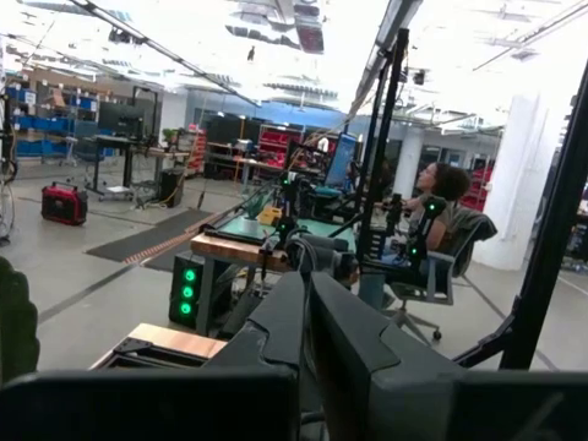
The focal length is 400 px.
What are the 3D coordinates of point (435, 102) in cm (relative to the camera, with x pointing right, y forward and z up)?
(186.4, 531.2, 156.2)

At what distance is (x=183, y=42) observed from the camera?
535.9 centimetres

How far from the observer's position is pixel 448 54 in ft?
16.349

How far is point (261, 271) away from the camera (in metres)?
1.817

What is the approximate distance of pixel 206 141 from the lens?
565.5cm

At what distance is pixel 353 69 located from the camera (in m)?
5.280

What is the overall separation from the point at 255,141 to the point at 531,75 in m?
3.452

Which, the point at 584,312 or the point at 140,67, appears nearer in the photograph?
the point at 584,312

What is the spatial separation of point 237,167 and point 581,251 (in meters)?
5.002

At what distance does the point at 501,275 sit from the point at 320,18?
3.743 m

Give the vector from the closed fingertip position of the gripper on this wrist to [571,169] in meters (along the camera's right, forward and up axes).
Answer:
(0.421, 0.513, 0.098)

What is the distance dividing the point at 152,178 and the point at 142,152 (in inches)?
17.00

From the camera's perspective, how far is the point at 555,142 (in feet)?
15.012

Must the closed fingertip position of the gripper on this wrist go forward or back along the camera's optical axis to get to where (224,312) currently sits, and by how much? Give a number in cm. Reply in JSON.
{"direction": "forward", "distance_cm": 245.2}

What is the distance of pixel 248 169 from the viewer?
5.705 m

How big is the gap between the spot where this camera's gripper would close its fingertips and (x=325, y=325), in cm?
2.6

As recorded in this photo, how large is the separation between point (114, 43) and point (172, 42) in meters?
0.764

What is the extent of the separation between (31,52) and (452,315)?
5823 millimetres

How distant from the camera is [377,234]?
2485 millimetres

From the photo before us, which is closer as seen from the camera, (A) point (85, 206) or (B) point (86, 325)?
(B) point (86, 325)

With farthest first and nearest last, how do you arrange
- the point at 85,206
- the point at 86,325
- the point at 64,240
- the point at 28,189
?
1. the point at 28,189
2. the point at 85,206
3. the point at 64,240
4. the point at 86,325

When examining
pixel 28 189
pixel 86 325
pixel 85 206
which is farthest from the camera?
pixel 28 189

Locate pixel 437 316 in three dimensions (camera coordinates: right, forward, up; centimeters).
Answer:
(123.3, 344.2, -82.8)

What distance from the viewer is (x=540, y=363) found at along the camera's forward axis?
9.942 ft

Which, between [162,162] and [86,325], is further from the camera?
[162,162]

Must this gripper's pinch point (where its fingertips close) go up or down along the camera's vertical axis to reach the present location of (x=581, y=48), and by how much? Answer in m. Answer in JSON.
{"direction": "up", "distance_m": 1.818}

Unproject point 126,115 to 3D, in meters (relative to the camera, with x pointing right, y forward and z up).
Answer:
(-2.309, 5.377, 1.443)
